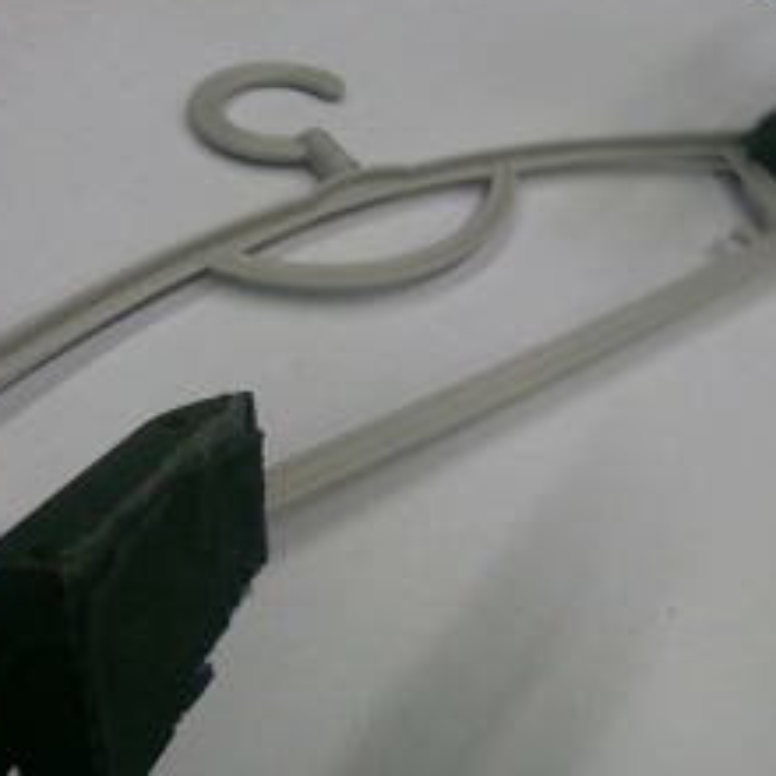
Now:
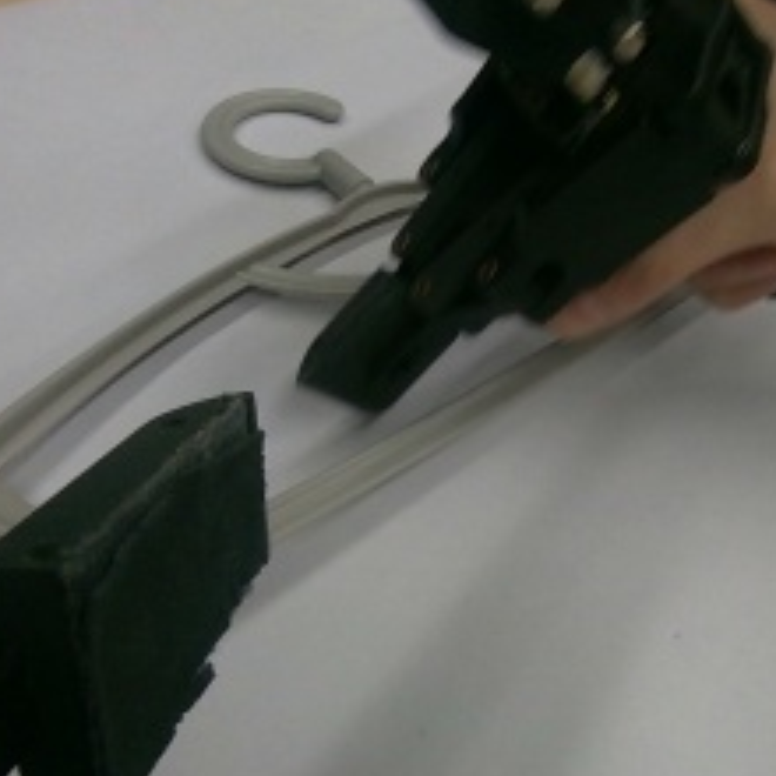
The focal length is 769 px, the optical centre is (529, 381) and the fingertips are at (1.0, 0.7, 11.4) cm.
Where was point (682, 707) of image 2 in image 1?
[680, 692]
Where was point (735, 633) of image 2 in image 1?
[735, 617]
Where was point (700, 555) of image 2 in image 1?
[699, 537]
